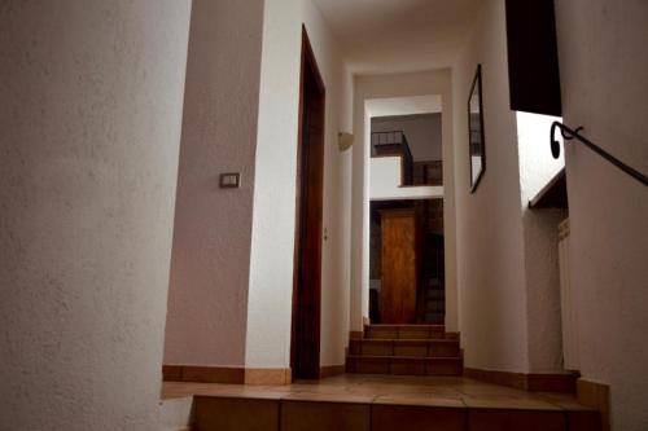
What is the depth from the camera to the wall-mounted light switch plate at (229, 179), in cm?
323.4
